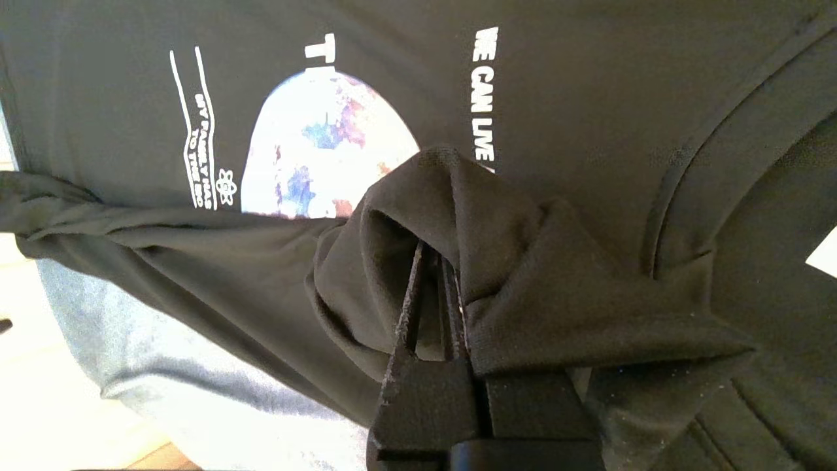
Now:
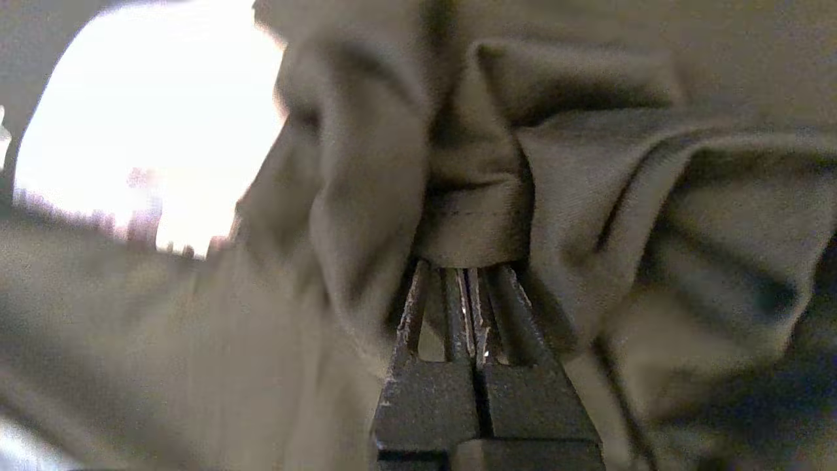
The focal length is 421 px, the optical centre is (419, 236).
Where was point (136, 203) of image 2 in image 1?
[295, 189]
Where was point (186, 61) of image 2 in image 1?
[309, 94]
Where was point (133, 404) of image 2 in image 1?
[309, 329]
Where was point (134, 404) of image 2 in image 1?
[309, 329]
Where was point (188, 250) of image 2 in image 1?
[325, 212]
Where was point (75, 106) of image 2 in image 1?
[260, 140]
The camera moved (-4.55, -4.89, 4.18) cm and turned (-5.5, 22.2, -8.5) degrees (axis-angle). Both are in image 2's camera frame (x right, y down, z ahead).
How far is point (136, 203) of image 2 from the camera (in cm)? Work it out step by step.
In image 1: (295, 189)
Lens distortion: small
Corrected for the turn = (295, 189) rotated by (5.5, -22.2, 8.5) degrees = (93, 95)
Disparity in y = 95 - 203 = -108 px
Pixels from centre = 95 - 236 = -141 px
Depth = (focal length * move down - pixels from centre * move ahead) / disparity = (421 * (-4.89) - (-141) * 4.18) / (-108) = (-2058.69 - (-589.38)) / (-108) = -1469.31 / (-108) = 13.6 cm
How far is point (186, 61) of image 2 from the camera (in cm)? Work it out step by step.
In image 1: (309, 94)
Lens distortion: small
Corrected for the turn = (309, 94) rotated by (5.5, -22.2, 8.5) degrees = (128, -20)
Disparity in y = -20 - 61 = -81 px
Pixels from centre = -20 - 236 = -256 px
Depth = (focal length * move down - pixels from centre * move ahead) / disparity = (421 * (-4.89) - (-256) * 4.18) / (-81) = (-2058.69 - (-1070.08)) / (-81) = -988.61 / (-81) = 12.2 cm
